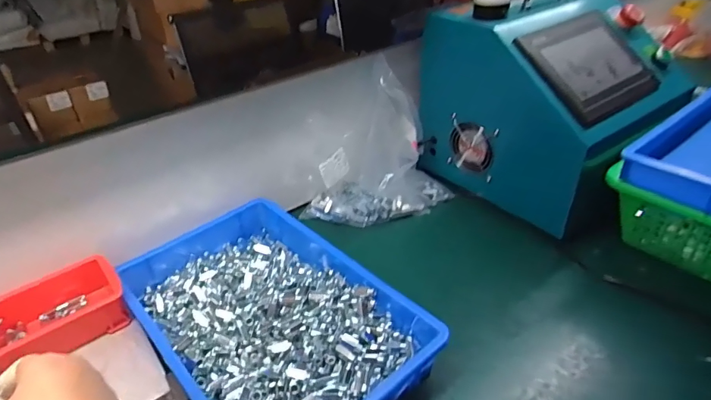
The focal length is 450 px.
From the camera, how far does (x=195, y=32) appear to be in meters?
2.38

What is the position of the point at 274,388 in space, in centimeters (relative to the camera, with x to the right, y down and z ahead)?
(-8.5, 19.4, 46.6)

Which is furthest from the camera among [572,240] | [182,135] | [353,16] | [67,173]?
[353,16]

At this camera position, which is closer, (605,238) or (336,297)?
(336,297)

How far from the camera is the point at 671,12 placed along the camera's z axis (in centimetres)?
136.7

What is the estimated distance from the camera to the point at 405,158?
2.423ft

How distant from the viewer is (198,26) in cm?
236.8

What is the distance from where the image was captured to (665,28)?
136.5cm

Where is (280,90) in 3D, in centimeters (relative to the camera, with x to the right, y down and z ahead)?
(-11.2, -16.0, 65.3)

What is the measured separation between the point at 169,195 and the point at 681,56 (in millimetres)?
1445

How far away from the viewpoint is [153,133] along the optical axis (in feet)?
1.93

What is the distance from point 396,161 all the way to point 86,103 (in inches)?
86.31

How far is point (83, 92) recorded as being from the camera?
2247 millimetres

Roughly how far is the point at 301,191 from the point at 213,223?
16.1 centimetres

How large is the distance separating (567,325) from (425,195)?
0.30 metres

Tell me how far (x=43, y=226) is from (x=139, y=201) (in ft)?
0.39

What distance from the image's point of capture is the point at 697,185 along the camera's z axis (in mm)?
548

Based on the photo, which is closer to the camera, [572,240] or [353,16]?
[572,240]

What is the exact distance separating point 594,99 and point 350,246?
1.344 feet

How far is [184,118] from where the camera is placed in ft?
1.98

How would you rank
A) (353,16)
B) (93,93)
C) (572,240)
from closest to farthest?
(572,240), (353,16), (93,93)

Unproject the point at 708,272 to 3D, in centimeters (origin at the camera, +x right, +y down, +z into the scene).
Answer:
(44.3, 9.1, 60.9)

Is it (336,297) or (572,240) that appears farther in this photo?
(572,240)
